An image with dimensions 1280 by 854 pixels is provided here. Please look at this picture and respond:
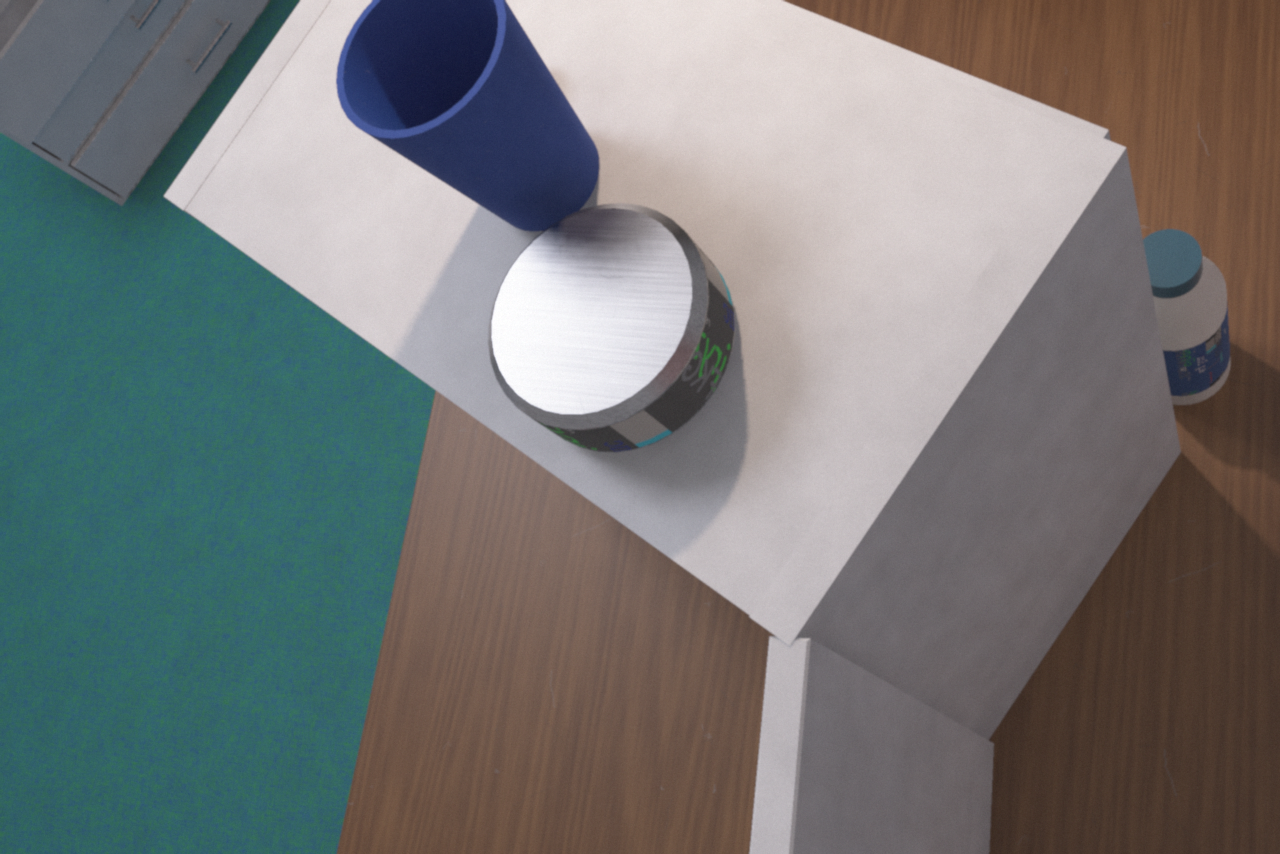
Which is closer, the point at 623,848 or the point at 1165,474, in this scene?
the point at 1165,474

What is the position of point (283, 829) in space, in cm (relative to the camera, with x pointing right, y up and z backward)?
(-49.8, -56.2, -183.0)

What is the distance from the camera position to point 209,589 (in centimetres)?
202.0

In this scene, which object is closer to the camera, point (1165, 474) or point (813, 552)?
point (813, 552)

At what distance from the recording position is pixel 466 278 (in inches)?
20.67

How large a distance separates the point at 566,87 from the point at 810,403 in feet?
0.593

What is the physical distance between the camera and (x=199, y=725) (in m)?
1.947

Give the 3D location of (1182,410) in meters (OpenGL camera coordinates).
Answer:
(0.301, 0.009, -0.727)

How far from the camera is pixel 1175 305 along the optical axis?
0.626m

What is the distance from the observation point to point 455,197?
1.775 feet

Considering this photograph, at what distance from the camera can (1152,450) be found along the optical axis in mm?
668

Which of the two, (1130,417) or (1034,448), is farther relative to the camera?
(1130,417)

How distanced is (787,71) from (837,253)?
81mm

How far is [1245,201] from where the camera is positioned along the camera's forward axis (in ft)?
2.456

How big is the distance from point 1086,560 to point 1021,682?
0.256 ft

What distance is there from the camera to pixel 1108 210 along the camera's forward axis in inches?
17.50

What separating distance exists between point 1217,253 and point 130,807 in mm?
1756

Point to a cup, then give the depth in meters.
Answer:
[489,131], 0.445 meters

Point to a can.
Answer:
(612, 328)
